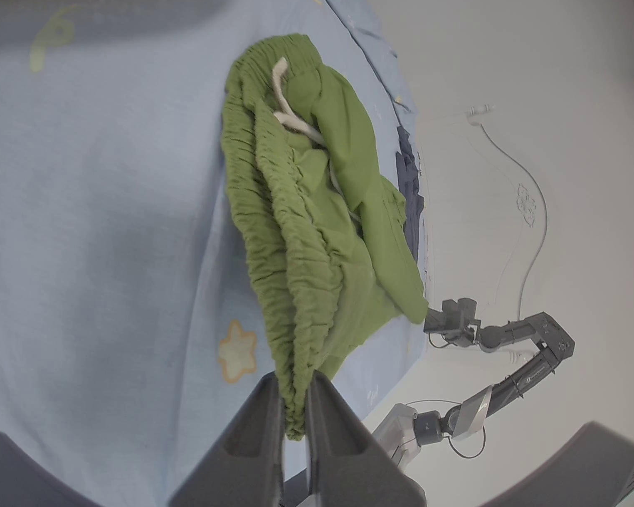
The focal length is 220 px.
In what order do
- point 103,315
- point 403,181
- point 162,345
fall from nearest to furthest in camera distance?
point 103,315
point 162,345
point 403,181

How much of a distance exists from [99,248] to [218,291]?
2.59 inches

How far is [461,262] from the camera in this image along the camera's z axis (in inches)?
37.25

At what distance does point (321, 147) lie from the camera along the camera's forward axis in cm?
15.5

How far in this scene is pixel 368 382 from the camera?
11.84 inches

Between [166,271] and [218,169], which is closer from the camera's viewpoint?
[166,271]

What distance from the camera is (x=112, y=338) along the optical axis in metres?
0.063

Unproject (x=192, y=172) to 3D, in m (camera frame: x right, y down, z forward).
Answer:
(-0.068, -0.046, 0.103)

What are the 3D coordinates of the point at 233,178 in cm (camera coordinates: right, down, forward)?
(-4.1, -3.8, 10.0)

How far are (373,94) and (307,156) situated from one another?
1.768ft

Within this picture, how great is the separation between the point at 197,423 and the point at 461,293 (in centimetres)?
111.8

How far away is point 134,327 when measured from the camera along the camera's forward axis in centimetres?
7.2

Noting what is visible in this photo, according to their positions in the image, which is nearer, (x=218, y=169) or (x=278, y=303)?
(x=278, y=303)

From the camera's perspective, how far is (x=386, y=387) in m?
0.402

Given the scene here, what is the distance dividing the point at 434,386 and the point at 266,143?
111.5cm

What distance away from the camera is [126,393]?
0.061 meters

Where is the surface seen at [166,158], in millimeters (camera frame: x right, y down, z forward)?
(-76, -51, 91)

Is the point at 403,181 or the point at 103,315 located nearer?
the point at 103,315

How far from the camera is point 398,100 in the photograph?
729mm

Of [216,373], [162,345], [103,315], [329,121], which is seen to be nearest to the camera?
[103,315]

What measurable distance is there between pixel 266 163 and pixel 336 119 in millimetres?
84

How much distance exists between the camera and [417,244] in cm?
74.7

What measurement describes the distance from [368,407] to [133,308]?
1.218 ft
